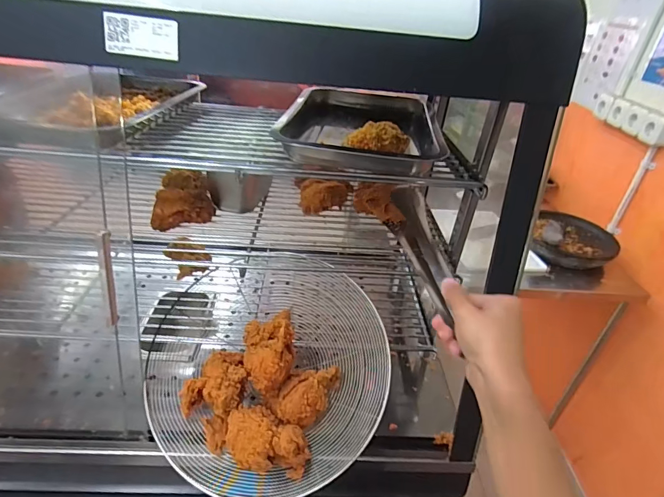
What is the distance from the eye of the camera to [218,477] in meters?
0.43

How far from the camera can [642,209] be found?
49.69 inches

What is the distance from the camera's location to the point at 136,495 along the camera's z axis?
57.8 cm

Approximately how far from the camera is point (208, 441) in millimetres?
453

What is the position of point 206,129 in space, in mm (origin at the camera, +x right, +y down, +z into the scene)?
(-191, -181, 608)

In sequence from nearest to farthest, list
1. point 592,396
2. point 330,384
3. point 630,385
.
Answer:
point 330,384 → point 630,385 → point 592,396

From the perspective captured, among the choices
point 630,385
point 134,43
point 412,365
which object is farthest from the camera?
point 630,385

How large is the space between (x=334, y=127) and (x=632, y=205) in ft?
3.92

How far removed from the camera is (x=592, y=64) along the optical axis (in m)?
1.56

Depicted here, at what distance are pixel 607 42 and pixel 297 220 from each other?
1586 mm

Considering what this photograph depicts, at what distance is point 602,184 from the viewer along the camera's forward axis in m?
1.49

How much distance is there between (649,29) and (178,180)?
157.5cm

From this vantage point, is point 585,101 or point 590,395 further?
point 585,101

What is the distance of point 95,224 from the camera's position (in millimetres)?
638

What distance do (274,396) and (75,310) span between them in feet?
1.39

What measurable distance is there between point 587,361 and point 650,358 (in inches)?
8.77

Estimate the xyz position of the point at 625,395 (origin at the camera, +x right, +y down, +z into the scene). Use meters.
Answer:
(0.932, 0.467, 1.273)

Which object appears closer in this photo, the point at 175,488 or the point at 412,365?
the point at 175,488

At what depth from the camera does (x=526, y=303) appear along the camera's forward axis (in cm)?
154.8

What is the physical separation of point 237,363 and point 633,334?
1304 mm

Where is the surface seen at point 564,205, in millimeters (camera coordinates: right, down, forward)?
(964, -180, 1663)

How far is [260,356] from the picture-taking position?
0.47 m
